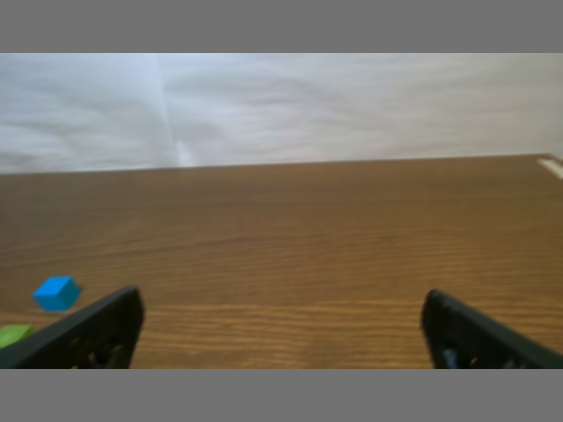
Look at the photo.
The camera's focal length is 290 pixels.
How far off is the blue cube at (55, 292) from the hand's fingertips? 12.8 in
